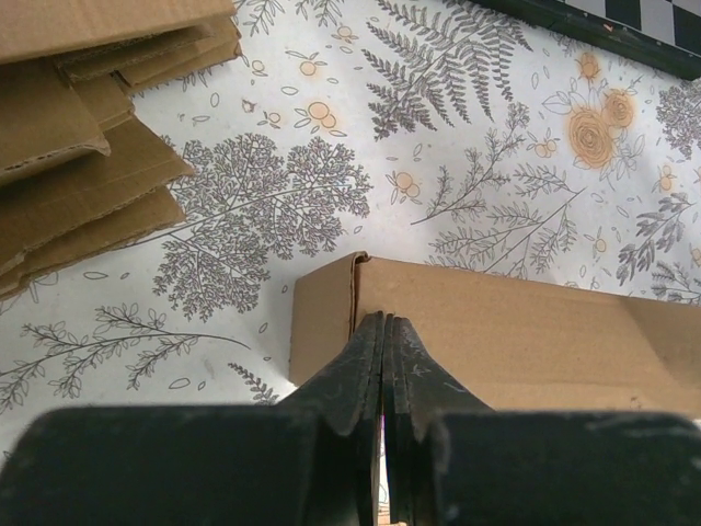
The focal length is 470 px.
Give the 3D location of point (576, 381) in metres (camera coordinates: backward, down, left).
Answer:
(-0.165, 0.044, -0.083)

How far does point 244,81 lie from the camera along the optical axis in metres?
0.247

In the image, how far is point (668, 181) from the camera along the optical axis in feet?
1.105

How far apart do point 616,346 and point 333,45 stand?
0.212 metres

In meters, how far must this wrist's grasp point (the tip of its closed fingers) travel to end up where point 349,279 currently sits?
0.020

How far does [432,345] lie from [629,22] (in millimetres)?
311

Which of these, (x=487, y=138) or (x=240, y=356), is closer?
(x=240, y=356)

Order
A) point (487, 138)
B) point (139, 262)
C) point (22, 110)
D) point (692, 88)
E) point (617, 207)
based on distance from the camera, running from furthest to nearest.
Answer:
point (692, 88) > point (617, 207) > point (487, 138) > point (139, 262) > point (22, 110)

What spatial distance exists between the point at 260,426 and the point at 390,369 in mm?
65

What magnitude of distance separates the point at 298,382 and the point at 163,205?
0.097 m

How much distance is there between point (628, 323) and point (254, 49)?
223 mm

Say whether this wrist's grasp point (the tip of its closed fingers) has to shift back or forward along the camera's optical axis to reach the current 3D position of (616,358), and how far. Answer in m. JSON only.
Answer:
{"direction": "forward", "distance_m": 0.024}

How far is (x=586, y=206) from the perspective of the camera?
307 mm

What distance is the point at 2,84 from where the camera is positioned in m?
0.188

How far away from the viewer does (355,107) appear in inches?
10.40

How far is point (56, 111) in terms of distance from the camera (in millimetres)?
190

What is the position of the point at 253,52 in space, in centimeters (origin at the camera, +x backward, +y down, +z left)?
(-25.1, -11.0, 5.0)

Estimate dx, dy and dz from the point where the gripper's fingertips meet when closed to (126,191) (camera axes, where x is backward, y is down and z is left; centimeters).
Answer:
(-2.3, -4.5, 9.0)

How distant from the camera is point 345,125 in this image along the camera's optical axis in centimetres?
26.1

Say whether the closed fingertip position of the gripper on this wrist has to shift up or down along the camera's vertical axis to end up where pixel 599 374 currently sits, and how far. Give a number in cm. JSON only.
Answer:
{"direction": "down", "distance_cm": 2.2}

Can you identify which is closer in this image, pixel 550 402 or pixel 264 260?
pixel 550 402

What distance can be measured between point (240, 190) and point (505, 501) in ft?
0.739

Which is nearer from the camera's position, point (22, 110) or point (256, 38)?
point (22, 110)

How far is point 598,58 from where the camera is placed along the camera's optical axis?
33.1 cm

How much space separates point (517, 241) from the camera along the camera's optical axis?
0.936 feet

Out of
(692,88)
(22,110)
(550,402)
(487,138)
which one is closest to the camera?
(550,402)

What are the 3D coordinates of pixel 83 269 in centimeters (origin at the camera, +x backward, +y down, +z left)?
(-21.3, 0.3, 11.4)
